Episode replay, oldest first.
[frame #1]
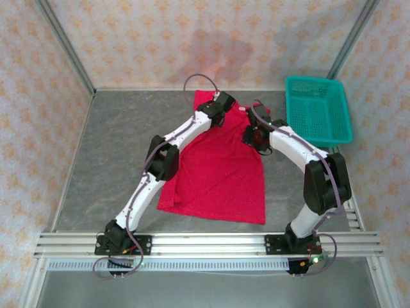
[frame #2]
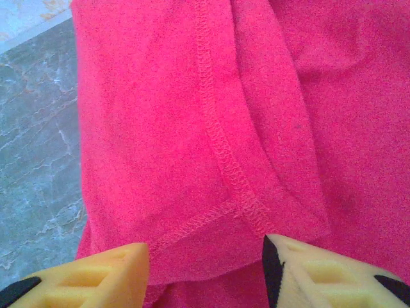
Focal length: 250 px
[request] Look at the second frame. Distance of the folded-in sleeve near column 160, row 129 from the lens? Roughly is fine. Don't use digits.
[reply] Five inches
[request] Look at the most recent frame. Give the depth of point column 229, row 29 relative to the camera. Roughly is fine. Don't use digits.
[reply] Five inches
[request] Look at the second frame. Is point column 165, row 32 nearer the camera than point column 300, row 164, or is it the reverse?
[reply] Point column 300, row 164
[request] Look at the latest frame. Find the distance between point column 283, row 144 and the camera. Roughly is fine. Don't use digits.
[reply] Five inches
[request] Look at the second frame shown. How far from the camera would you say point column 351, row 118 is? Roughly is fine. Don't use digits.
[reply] Five inches
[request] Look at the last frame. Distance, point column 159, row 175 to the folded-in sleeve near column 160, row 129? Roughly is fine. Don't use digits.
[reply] One inch
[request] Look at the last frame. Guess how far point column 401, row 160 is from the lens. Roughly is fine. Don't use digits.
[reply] Four inches
